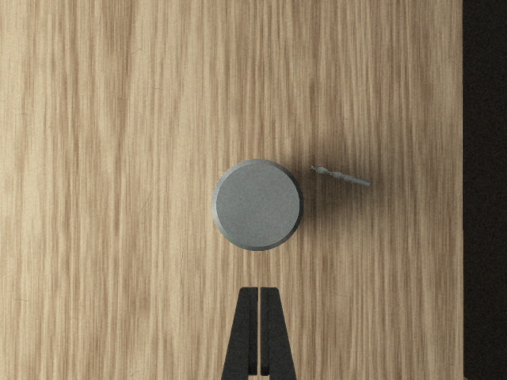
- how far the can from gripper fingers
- 18.3 cm
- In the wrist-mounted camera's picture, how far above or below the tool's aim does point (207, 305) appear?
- 22.4 cm down
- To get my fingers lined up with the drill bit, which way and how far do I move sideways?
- 8.9 cm to the right
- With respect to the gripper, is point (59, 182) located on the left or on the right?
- Left
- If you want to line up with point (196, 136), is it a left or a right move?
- Left
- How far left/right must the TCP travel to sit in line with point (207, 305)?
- 5.3 cm to the left
